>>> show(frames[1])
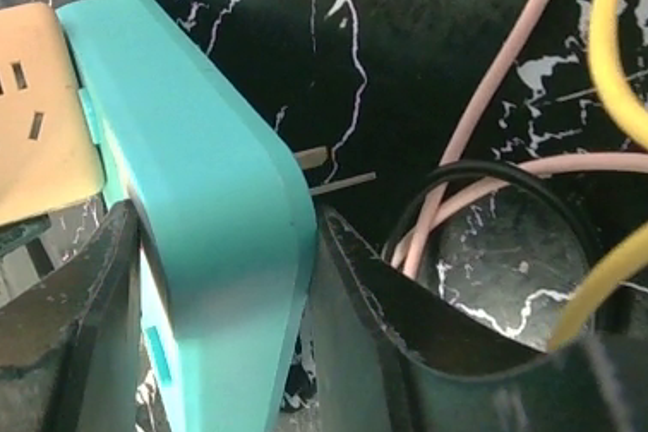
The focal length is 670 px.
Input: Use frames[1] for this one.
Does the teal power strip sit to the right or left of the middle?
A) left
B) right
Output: A)
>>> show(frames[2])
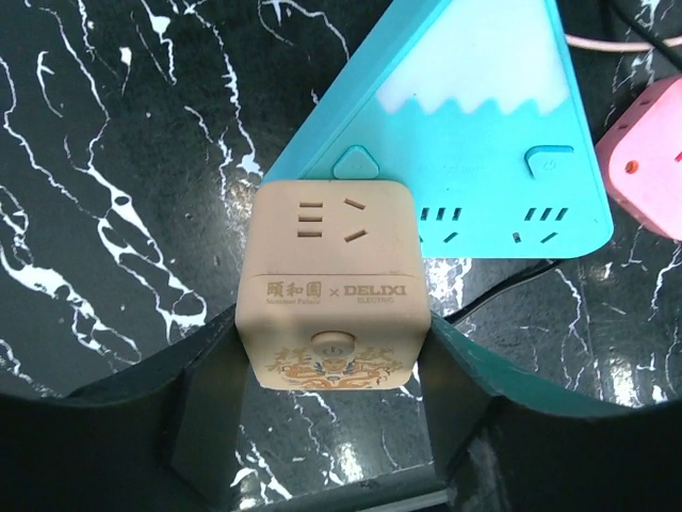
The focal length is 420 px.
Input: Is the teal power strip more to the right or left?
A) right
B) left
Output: A)
